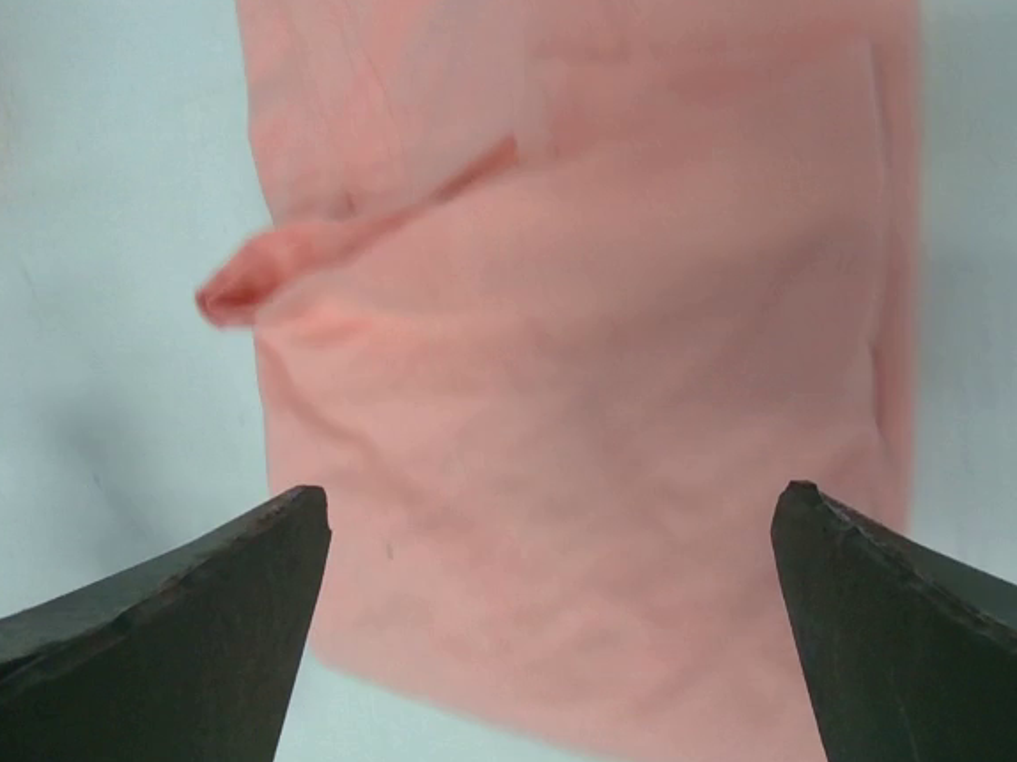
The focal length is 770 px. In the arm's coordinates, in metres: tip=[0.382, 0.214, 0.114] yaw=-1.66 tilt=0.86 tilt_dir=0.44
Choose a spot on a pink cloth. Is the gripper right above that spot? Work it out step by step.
Pink cloth: pixel (569, 291)
Spot straight below the gripper: (708, 404)
Gap right in the picture ≈ -0.048 m
Gap up in the picture ≈ 0.033 m
Picture right, in the arm's axes = (cos(yaw), sin(yaw)) = (cos(-1.66), sin(-1.66)) = (-0.089, -0.996)
Picture up, in the arm's axes = (-sin(yaw), cos(yaw)) = (0.996, -0.089)
Move = gap right × picture right + gap up × picture up = -0.048 × (-0.089, -0.996) + 0.033 × (0.996, -0.089) = (0.037, 0.045) m
New position = tip + move = (0.382, 0.214) + (0.037, 0.045) = (0.419, 0.259) m
Distance to move = √(0.037² + 0.045²) = 0.058 m
Lined up (within 0.02 m)? 0.058 ≥ 0.02, so no
